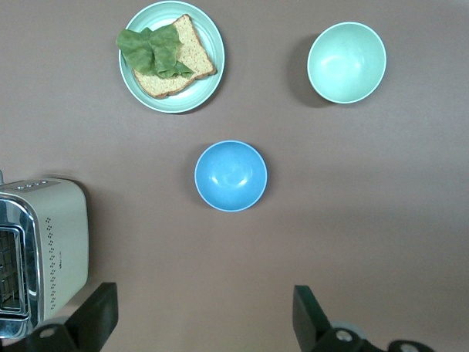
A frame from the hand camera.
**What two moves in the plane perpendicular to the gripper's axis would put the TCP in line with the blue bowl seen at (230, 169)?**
2.1cm right; 6.2cm up

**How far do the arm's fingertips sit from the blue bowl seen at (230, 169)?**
44.8cm

